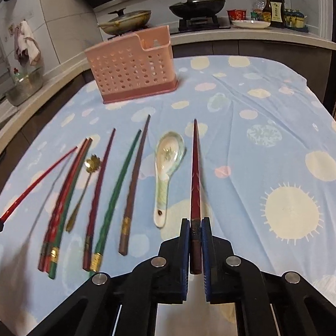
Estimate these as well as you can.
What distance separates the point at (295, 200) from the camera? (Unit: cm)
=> 16.1
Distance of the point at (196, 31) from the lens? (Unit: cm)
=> 74.7
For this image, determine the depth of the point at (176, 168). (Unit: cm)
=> 23.0
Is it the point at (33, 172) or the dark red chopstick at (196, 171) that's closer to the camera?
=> dark red chopstick at (196, 171)
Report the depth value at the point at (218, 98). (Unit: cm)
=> 32.7
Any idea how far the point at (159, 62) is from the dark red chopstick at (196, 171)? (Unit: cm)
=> 26.1
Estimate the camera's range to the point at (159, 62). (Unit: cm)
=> 34.5
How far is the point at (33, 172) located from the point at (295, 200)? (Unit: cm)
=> 43.8
